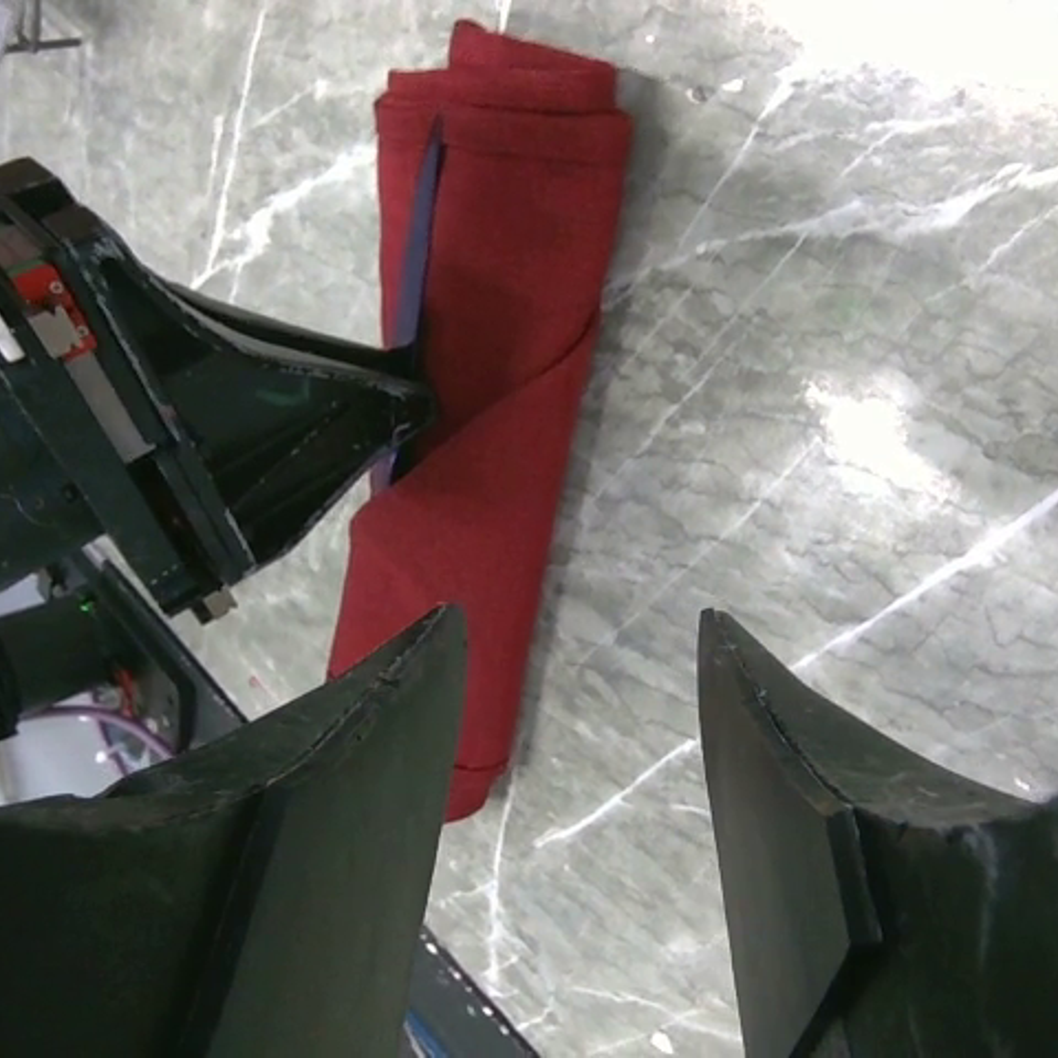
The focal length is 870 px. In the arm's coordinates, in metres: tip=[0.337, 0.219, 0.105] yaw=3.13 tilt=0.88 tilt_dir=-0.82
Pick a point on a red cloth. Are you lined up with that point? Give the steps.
Red cloth: at (534, 126)
Where the gripper would land if it went straight down: (824, 521)
Offset right in the image: about -0.072 m
Offset up in the image: about 0.094 m
Image right, in the arm's axes = (cos(yaw), sin(yaw)) = (cos(3.13), sin(3.13)) = (-1.000, 0.012)
Image up, in the arm's axes = (-sin(yaw), cos(yaw)) = (-0.012, -1.000)
Move = offset right * image right + offset up * image up = -0.072 * (-1.000, 0.012) + 0.094 * (-0.012, -1.000) = (0.071, -0.095) m
New position = tip + move = (0.337, 0.219) + (0.071, -0.095) = (0.408, 0.124) m
Length of the move = sqrt(0.071^2 + (-0.095)^2) = 0.119 m
Lined up (within 0.02 m)? 0.119 >= 0.02, so no
